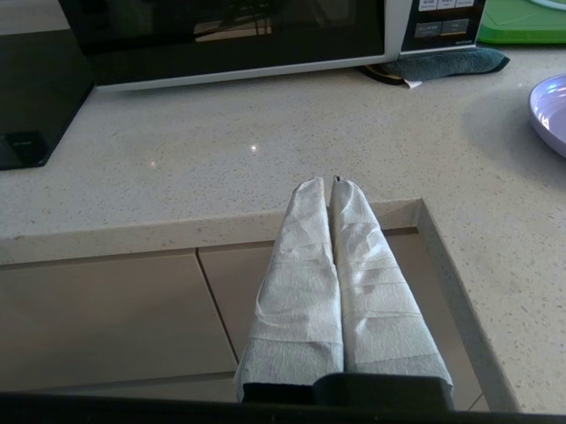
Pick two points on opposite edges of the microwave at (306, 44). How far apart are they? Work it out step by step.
Actual size ≈ 47.4 cm
Edges: (78, 44), (474, 44)
Size in the image = 474 - 78 = 396 px
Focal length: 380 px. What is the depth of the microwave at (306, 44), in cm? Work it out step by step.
Depth = focal length · actual size / size in the image = 380 · 47.4 / 396 = 45.5 cm
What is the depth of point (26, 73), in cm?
57.8
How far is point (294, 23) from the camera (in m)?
0.439
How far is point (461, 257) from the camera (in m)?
0.290
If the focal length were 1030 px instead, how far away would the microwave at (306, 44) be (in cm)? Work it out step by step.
Depth = focal length · actual size / size in the image = 1030 · 47.4 / 396 = 123.3 cm
